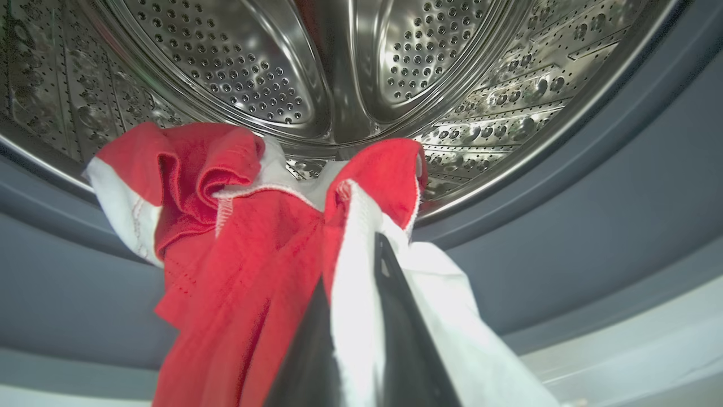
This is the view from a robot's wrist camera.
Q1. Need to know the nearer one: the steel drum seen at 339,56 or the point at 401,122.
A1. the steel drum seen at 339,56

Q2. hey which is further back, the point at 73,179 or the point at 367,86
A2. the point at 367,86

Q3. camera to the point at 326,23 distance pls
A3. 31.6 centimetres

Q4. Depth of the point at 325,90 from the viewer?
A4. 37.7 centimetres

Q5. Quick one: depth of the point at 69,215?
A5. 12.4 centimetres

